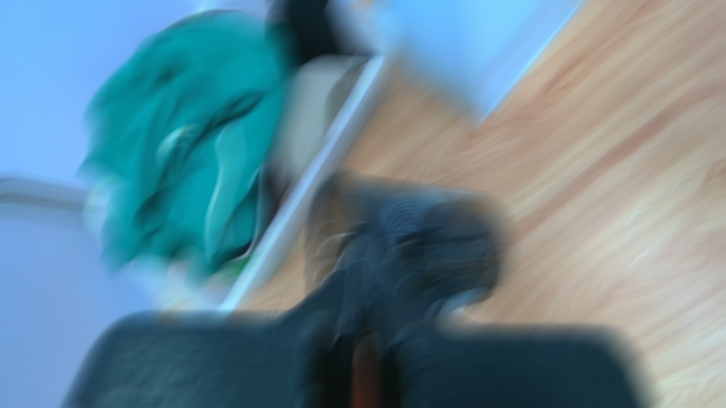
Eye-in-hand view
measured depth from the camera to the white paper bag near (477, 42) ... 0.27 m.
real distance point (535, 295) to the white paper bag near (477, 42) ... 0.24 m.
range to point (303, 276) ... 0.45 m.
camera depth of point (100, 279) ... 0.54 m.
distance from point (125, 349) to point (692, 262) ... 0.42 m.
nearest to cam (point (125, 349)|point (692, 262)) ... Point (125, 349).
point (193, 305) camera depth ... 0.36 m.
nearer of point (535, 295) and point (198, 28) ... Point (198, 28).
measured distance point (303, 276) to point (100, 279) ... 0.33 m.
